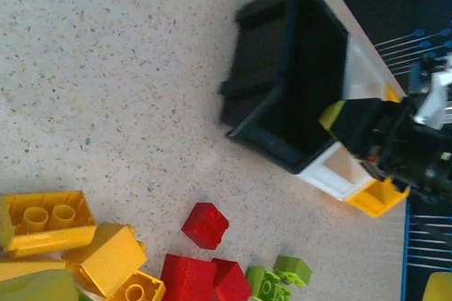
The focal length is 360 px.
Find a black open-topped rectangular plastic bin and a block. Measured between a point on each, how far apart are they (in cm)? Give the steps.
Black open-topped rectangular plastic bin: at (286, 75), depth ≈ 31.7 cm
Block: at (205, 225), depth ≈ 31.0 cm
Offset across the image ≈ 15.1 cm
Depth offset = 31.7 - 31.0 = 0.7 cm
Total distance = sqrt(offset across the image^2 + depth offset^2) = sqrt(15.1^2 + 0.7^2) = 15.1 cm
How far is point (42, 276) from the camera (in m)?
0.08
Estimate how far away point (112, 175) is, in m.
0.27
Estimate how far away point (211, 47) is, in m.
0.36
